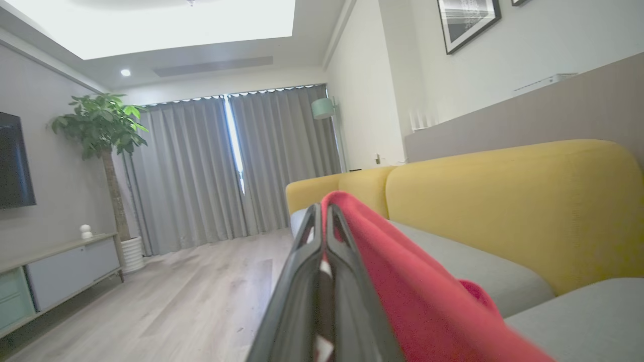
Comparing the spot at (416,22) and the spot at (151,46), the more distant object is the spot at (151,46).
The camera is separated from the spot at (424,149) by 1.68 m.
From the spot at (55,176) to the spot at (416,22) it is 3.37 m.
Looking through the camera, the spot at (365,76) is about 2.32 m away.
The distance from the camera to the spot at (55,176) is 2.11 m.
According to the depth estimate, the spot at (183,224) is 3.36 m from the camera.
